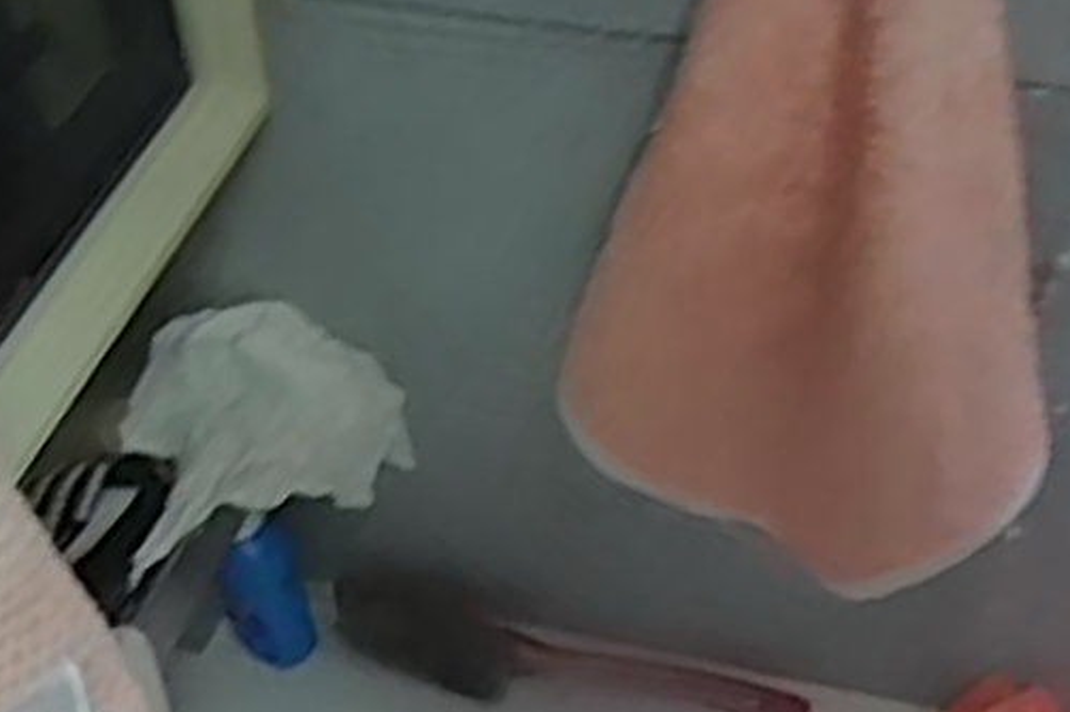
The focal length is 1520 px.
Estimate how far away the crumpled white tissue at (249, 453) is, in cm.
63.6
